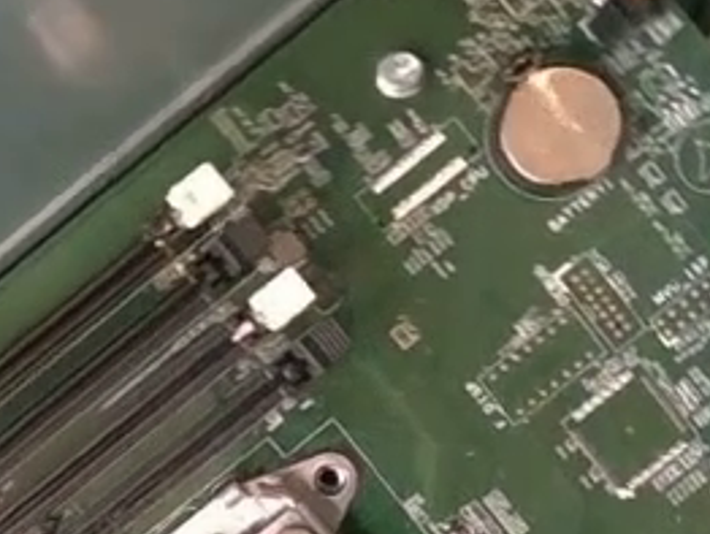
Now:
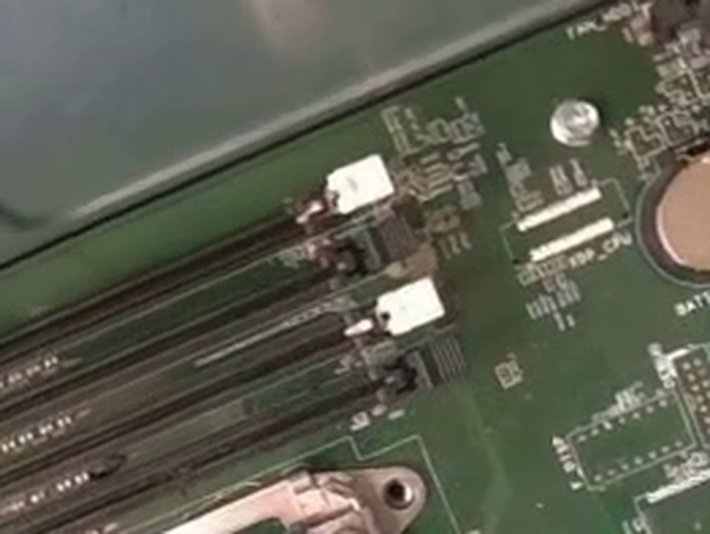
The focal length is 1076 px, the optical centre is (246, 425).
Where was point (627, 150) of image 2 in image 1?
[458, 86]
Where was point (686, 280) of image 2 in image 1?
[551, 196]
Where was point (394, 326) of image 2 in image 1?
[271, 322]
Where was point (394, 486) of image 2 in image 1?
[324, 473]
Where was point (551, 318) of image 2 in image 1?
[431, 269]
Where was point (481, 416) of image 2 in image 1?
[389, 382]
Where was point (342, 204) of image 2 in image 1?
[187, 219]
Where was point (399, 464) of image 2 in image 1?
[323, 451]
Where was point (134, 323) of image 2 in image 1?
[30, 387]
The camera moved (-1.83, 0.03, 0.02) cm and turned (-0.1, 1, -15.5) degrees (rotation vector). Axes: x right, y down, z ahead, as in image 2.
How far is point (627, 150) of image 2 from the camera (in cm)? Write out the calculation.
In image 1: (458, 86)
Lens distortion: small
With the camera's turn undone = (458, 86) rotated by (0.1, -1, 15.5) degrees = (522, 152)
Shift in x = 522 − 627 = -105 px
Pixels from centre = 522 − 246 = 276 px
Depth = (focal length × move right − pixels from centre × move ahead) ÷ shift = (1076 × (-1.83) − 276 × 0.02) ÷ (-105) = (-1969.08 − 5.52) ÷ (-105) = -1974.6 ÷ (-105) = 18.8 cm
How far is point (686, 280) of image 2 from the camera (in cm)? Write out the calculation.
In image 1: (551, 196)
Lens distortion: small
With the camera's turn undone = (551, 196) rotated by (0.1, -1, 15.5) degrees = (581, 282)
Shift in x = 581 − 686 = -105 px
Pixels from centre = 581 − 246 = 335 px
Depth = (focal length × move right − pixels from centre × move ahead) ÷ shift = (1076 × (-1.83) − 335 × 0.02) ÷ (-105) = (-1969.08 − 6.7) ÷ (-105) = -1975.78 ÷ (-105) = 18.8 cm
